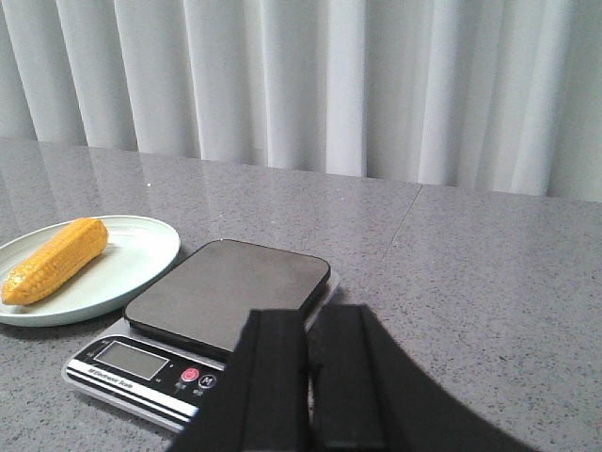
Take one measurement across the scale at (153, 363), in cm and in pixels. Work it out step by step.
Physical size: about 19.9 cm
Opposite edges: (109, 402), (297, 253)
Size in the image = sqrt((297 - 109)^2 + (402 - 253)^2) = 240 px
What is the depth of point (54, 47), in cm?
93.2
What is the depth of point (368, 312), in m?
0.103
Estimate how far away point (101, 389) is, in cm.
32.2
